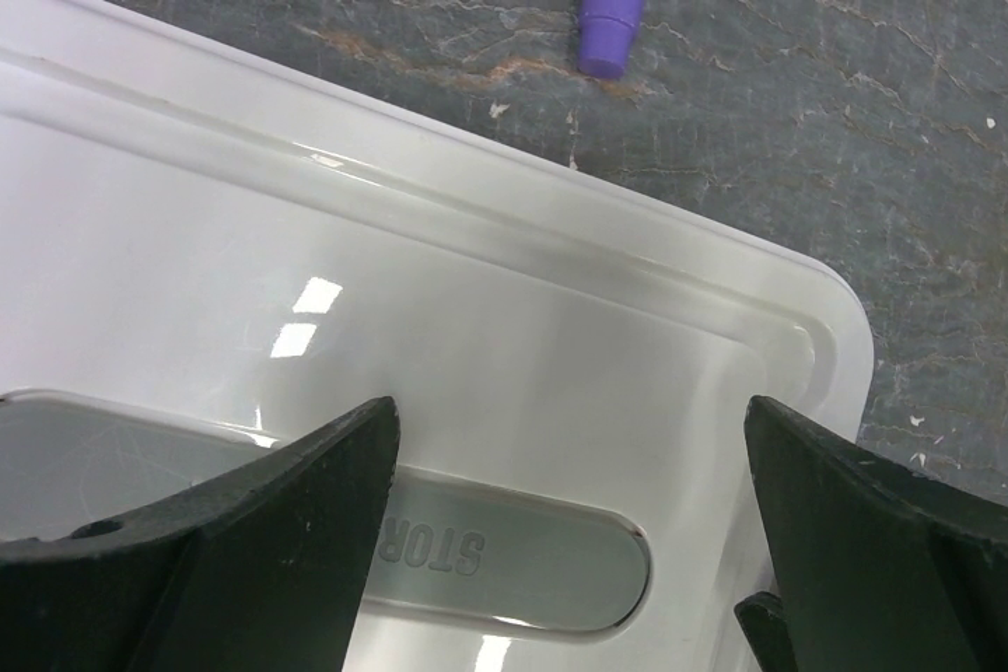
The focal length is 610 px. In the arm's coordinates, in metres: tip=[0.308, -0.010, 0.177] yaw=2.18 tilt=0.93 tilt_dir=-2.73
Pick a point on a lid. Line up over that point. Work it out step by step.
Lid: at (256, 266)
Going straight down, the gripper lands at: (556, 408)
Offset right in the picture: about -0.074 m
Offset up in the picture: about 0.037 m
Picture right, in the arm's axes = (cos(yaw), sin(yaw)) = (cos(2.18), sin(2.18)) = (-0.572, 0.820)
Picture up, in the arm's axes = (-sin(yaw), cos(yaw)) = (-0.820, -0.572)
Move = offset right * picture right + offset up * picture up = -0.074 * (-0.572, 0.820) + 0.037 * (-0.820, -0.572) = (0.012, -0.082) m
New position = tip + move = (0.308, -0.010) + (0.012, -0.082) = (0.320, -0.092) m
Distance to move = sqrt(0.012^2 + (-0.082)^2) = 0.083 m
Lined up already (within 0.02 m)? 0.083 >= 0.02, so no
